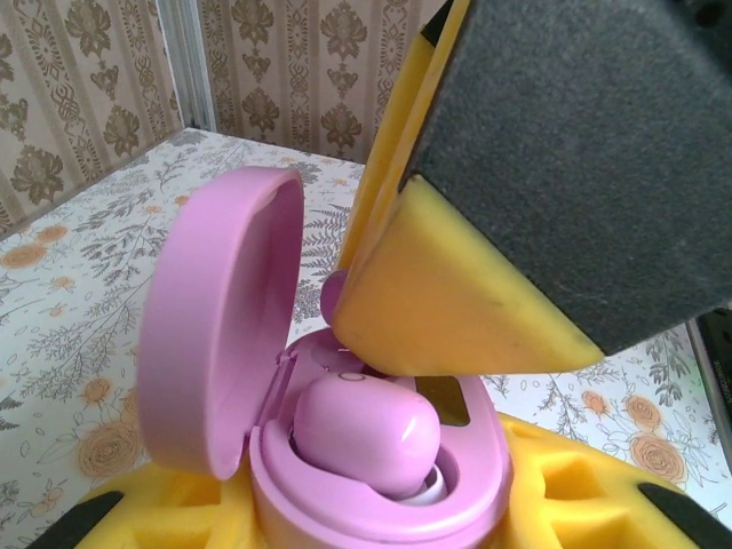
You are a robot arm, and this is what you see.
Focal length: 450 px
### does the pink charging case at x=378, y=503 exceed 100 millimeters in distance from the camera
No.

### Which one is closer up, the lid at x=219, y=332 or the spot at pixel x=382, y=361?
The lid at x=219, y=332.

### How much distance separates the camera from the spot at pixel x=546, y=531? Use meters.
0.053 meters.

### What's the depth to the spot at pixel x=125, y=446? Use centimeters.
31.3 centimeters.

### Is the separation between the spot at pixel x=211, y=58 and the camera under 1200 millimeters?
Yes.

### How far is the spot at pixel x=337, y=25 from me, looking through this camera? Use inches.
24.0 inches.

